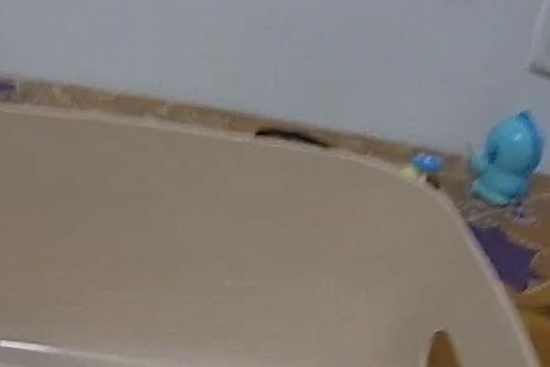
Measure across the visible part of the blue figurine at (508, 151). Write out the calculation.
True size ≈ 7.4 cm
Endpoints: (486, 202), (527, 111)
Size in the image = √((527 − 486)² + (202 − 111)²) = 100 px
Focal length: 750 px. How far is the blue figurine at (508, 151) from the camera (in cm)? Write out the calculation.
Depth = focal length × true size / size in the image = 750 × 7.4 / 100 = 55.5 cm
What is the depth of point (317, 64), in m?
0.58
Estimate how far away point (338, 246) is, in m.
0.30
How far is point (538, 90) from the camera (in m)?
0.57
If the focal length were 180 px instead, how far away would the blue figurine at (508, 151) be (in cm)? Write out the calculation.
Depth = focal length × true size / size in the image = 180 × 7.4 / 100 = 13.3 cm
